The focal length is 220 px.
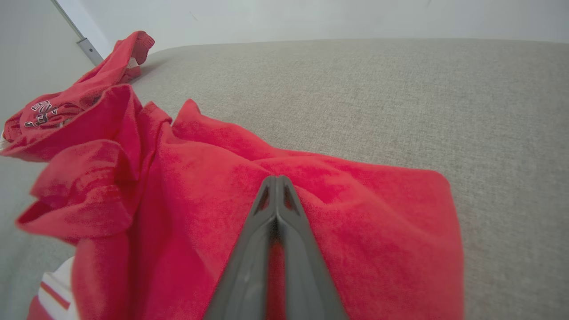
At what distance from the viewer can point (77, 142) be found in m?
0.128

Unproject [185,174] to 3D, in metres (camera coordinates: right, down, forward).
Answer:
(-0.057, -0.001, 0.125)

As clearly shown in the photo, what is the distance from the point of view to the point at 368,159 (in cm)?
13.4

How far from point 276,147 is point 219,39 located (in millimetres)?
563

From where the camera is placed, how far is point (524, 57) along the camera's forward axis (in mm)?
171

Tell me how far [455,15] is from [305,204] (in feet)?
1.428

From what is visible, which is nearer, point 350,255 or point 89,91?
point 350,255

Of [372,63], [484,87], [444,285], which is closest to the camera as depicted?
[444,285]

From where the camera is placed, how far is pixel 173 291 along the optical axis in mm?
101

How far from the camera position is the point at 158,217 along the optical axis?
0.402 feet

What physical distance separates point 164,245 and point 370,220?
105 mm

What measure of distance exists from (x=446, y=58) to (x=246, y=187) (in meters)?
0.218

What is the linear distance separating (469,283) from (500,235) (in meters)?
0.028

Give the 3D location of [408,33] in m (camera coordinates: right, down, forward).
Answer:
(0.218, -0.254, 0.377)

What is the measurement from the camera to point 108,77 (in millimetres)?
303

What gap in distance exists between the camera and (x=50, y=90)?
2.403 ft

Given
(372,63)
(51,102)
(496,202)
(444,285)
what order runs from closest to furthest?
1. (444,285)
2. (496,202)
3. (372,63)
4. (51,102)

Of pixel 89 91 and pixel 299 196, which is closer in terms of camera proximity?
pixel 299 196

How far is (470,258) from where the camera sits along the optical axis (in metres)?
0.091

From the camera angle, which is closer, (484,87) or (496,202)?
(496,202)

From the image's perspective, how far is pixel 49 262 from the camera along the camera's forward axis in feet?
0.485

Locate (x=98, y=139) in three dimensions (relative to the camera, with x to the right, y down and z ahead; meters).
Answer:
(-0.116, -0.023, 0.132)

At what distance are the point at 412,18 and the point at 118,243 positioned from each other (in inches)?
19.46
